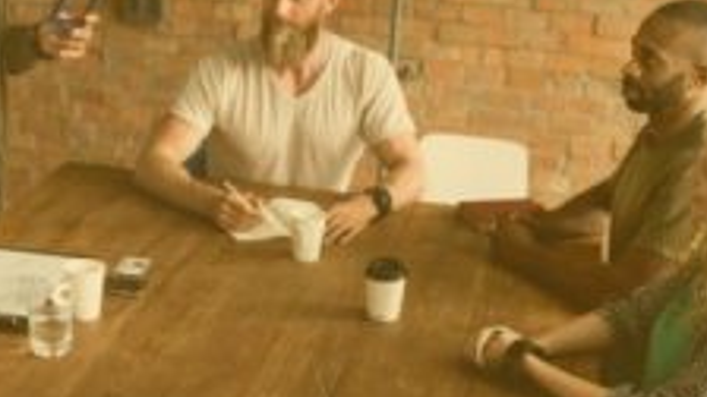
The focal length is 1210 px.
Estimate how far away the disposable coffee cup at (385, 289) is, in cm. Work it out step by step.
Opposite edges: (385, 256), (385, 323)
Real size ≈ 12.3 cm
Apparent size = 323 - 256 = 67 px
Depth = focal length · real size / apparent size = 1210 · 12.3 / 67 = 222.1 cm
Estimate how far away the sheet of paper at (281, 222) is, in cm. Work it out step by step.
Opposite edges: (229, 232), (321, 217)
Real size ≈ 20.0 cm
Apparent size = √((321 - 229)² + (232 - 217)²) = 93 px
Depth = focal length · real size / apparent size = 1210 · 20.0 / 93 = 260.2 cm
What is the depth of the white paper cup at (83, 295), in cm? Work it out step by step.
Opposite edges: (85, 258), (85, 323)
Real size ≈ 11.6 cm
Apparent size = 323 - 258 = 65 px
Depth = focal length · real size / apparent size = 1210 · 11.6 / 65 = 215.9 cm
